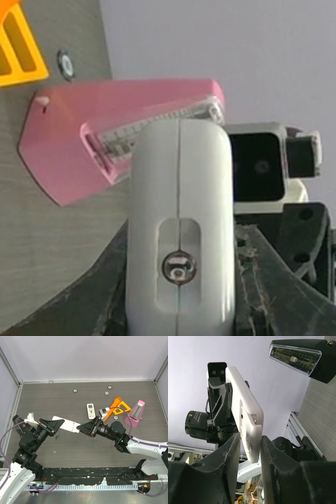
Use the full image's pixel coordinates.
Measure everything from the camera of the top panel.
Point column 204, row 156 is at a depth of 11 centimeters.
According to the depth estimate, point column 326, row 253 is 30 centimeters from the camera.
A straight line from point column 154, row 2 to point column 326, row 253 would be 74 centimeters long.
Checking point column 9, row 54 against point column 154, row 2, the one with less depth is point column 9, row 54.
